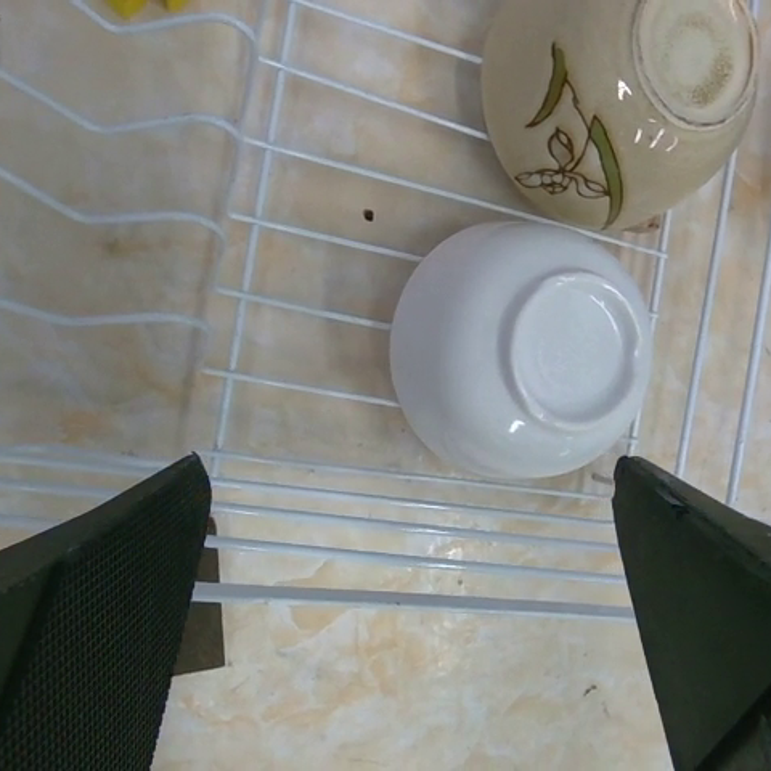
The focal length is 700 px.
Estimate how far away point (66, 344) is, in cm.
27.0
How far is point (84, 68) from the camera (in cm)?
26.6
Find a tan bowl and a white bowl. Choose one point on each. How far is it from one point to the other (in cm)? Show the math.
Tan bowl: pixel (619, 108), depth ≈ 25.2 cm
White bowl: pixel (521, 333), depth ≈ 24.8 cm
Offset across the image ≈ 9.0 cm
Depth offset = 25.2 − 24.8 = 0.4 cm
Straight-line distance = √(offset across the image² + depth offset²) = √(9.0² + 0.4²) = 9.0 cm
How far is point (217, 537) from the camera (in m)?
0.289
